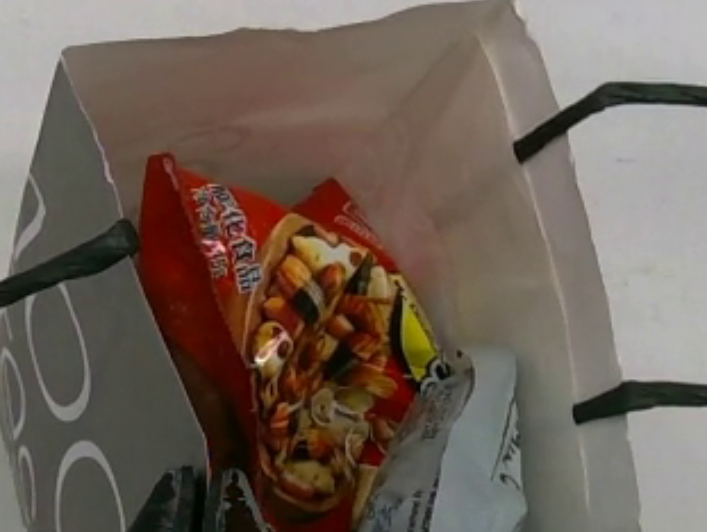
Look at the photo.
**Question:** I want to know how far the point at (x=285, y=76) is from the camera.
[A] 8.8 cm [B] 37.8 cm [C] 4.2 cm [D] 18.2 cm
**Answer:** [D]

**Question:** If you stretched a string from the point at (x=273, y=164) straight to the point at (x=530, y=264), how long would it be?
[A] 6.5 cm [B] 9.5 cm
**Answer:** [A]

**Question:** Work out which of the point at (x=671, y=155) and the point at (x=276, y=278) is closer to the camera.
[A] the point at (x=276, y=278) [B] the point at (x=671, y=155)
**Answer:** [A]

